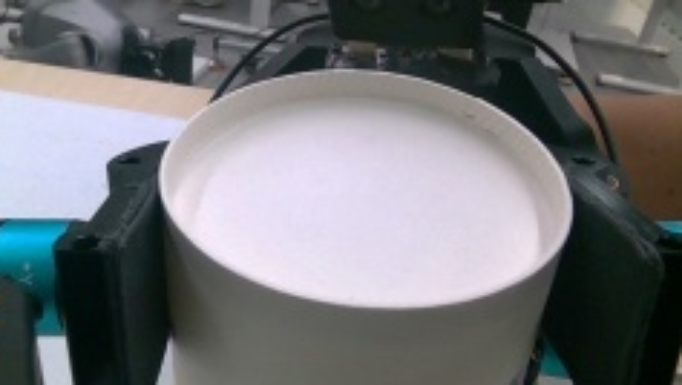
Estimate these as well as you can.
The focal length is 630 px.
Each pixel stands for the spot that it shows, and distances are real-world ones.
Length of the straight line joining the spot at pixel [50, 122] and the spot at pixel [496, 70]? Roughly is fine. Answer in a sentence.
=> The Euclidean distance from the spot at pixel [50, 122] to the spot at pixel [496, 70] measures 398 mm.
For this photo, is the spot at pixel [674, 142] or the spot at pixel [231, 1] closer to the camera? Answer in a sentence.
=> Of the spot at pixel [674, 142] and the spot at pixel [231, 1], the one in front from the camera's view is the spot at pixel [674, 142].
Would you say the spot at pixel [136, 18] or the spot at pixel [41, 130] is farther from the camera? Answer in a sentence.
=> Comparing the spot at pixel [41, 130] and the spot at pixel [136, 18], the more distant object is the spot at pixel [136, 18].
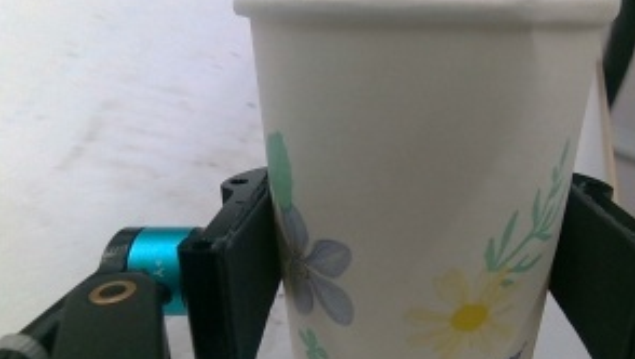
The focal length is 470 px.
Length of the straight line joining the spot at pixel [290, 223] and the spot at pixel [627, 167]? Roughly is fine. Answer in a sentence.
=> The Euclidean distance from the spot at pixel [290, 223] to the spot at pixel [627, 167] measures 1244 mm.
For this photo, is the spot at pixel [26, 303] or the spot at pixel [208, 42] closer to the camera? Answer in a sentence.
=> Of the spot at pixel [26, 303] and the spot at pixel [208, 42], the one in front from the camera's view is the spot at pixel [26, 303].
